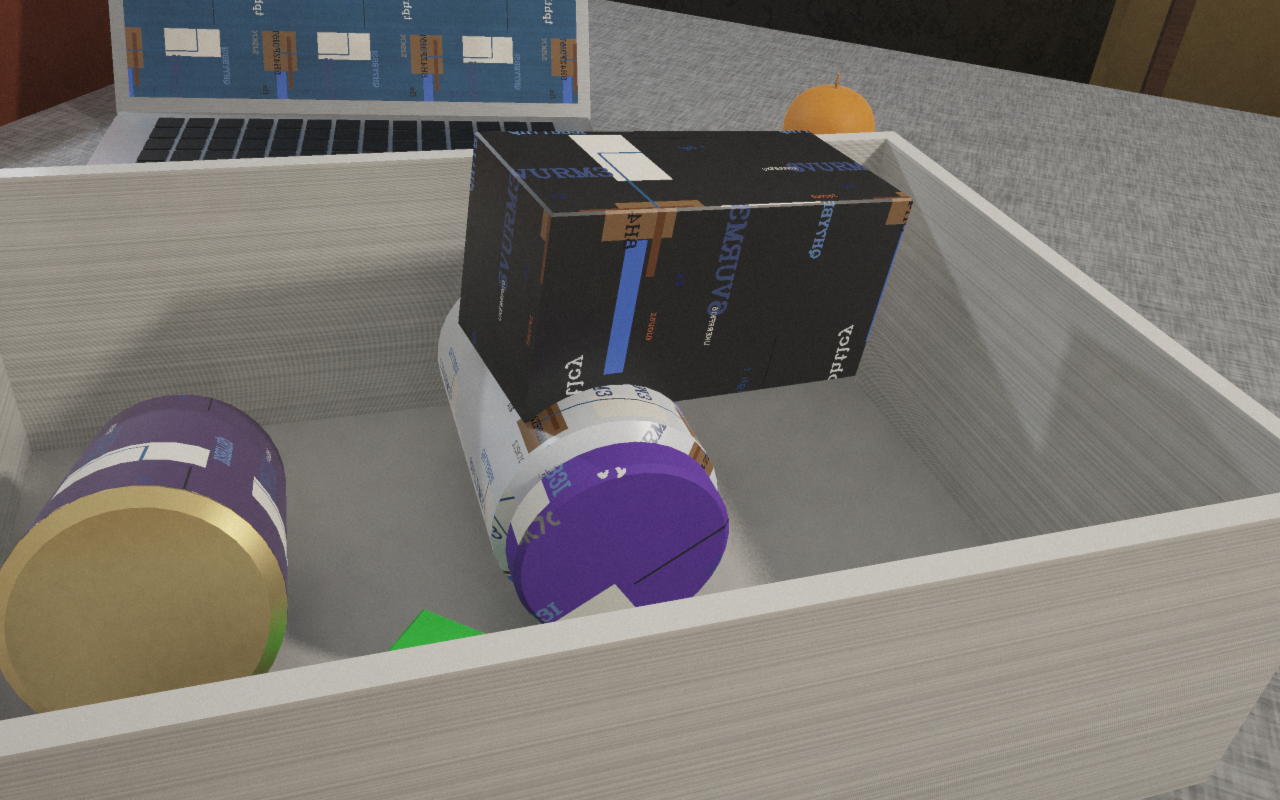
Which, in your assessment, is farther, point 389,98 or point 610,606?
point 389,98

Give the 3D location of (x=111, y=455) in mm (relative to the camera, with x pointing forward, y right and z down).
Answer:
(281, -142, 15)

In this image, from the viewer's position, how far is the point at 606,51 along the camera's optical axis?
0.94m

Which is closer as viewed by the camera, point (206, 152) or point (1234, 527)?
point (1234, 527)

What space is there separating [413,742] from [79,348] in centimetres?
27.5

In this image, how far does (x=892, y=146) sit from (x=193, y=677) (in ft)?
1.14

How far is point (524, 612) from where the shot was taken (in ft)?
1.22

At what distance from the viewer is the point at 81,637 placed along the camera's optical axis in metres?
0.25

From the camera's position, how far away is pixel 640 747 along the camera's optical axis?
233 mm

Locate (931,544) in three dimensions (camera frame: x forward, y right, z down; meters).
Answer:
(0.419, 0.117, 0.058)

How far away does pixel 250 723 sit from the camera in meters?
0.19

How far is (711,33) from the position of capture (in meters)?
1.01

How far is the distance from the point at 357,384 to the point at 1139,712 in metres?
0.32

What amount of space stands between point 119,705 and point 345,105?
61.1 centimetres

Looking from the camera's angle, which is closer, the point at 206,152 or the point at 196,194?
the point at 196,194

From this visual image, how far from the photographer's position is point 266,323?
0.42m

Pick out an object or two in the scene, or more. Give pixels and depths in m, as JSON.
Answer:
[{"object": "jar", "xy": [586, 491], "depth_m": 0.303}]

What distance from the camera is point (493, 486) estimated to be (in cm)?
32.8
